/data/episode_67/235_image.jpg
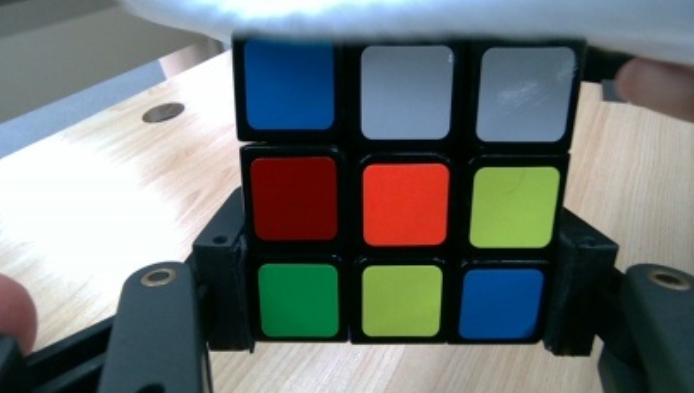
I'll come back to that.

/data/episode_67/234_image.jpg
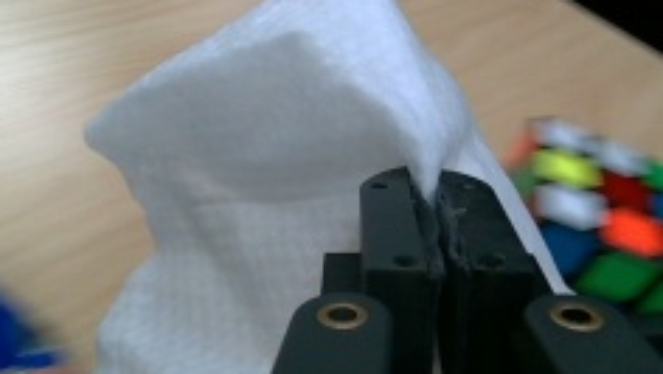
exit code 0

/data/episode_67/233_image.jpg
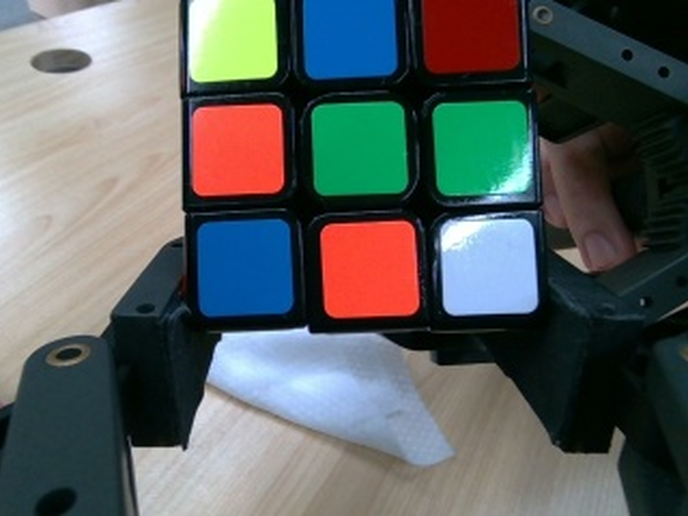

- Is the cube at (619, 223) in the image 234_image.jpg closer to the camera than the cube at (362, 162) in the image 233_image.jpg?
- Nope
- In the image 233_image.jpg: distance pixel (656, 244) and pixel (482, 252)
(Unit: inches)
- Approx. 3.3 inches
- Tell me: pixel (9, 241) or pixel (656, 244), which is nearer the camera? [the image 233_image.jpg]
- Pixel (656, 244)
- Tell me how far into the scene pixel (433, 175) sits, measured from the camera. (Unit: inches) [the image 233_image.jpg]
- Approx. 3.0 inches
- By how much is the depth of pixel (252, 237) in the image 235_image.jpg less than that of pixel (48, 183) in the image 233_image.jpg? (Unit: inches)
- 8.0 inches
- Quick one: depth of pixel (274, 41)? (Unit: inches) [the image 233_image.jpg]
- Approx. 2.9 inches
